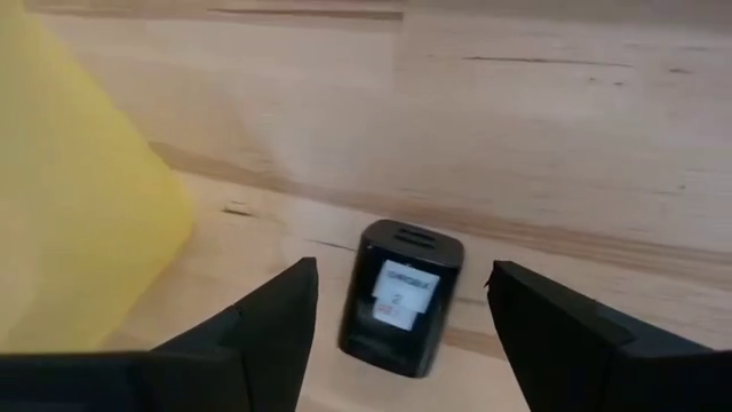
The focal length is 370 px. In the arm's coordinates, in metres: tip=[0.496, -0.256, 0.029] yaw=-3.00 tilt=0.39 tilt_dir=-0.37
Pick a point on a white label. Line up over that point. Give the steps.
White label: at (403, 294)
Going straight down, the gripper lands at: (407, 271)
Offset right in the image ≈ 0.000 m
Offset up in the image ≈ -0.004 m
Image right, in the arm's axes = (cos(yaw), sin(yaw)) = (cos(-3.00), sin(-3.00)) = (-0.990, -0.141)
Image up, in the arm's axes = (-sin(yaw), cos(yaw)) = (0.141, -0.990)
Move = offset right × image right + offset up × image up = 0.000 × (-0.990, -0.141) + (-0.004) × (0.141, -0.990) = (-0.001, 0.004) m
Target = tip + move = (0.496, -0.256) + (-0.001, 0.004) = (0.495, -0.252) m
Length of the move = √((-0.001)² + 0.004²) = 0.004 m
Lined up already (within 0.02 m)? 0.004 < 0.02, so yes
